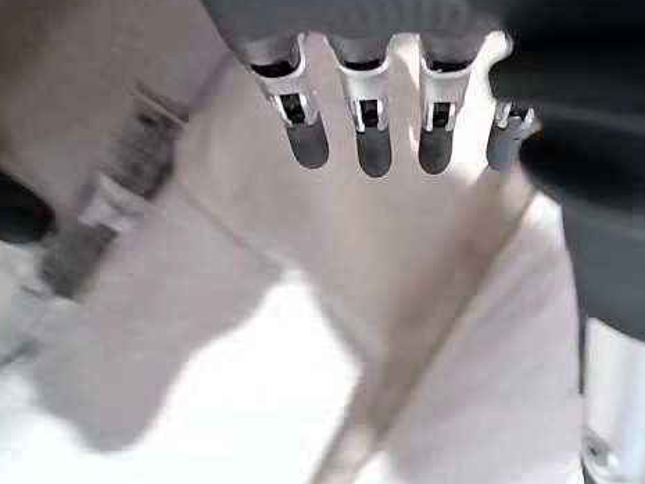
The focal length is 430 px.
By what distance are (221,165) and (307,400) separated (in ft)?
0.699

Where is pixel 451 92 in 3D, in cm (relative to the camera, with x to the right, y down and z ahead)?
(4.6, -5.3, 15.4)

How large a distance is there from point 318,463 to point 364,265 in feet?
0.493

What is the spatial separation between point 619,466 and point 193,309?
13.29 inches

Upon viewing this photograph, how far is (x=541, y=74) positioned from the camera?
0.068 m

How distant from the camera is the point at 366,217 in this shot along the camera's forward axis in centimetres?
33.9

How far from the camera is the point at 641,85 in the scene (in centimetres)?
5.8

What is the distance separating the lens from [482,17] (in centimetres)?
7.6

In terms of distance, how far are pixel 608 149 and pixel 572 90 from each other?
1.1 centimetres

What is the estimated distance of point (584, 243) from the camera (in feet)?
0.262

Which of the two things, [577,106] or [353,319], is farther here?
[353,319]

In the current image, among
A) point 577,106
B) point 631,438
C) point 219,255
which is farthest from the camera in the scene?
point 219,255

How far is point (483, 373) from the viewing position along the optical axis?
0.277 m

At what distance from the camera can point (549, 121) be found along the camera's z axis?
73 millimetres

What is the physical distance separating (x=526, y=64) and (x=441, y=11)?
22mm

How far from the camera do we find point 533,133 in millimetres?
81

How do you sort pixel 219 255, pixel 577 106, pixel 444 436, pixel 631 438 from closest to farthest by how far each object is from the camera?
1. pixel 577 106
2. pixel 631 438
3. pixel 444 436
4. pixel 219 255

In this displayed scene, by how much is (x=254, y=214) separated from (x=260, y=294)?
0.068m

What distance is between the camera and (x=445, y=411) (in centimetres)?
28.2

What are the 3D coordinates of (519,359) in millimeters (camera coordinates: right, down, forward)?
(130, 78, 269)

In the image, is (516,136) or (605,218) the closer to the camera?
(605,218)

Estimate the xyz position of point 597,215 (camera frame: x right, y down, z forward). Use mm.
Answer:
(48, -5, 71)

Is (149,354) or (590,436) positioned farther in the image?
(149,354)
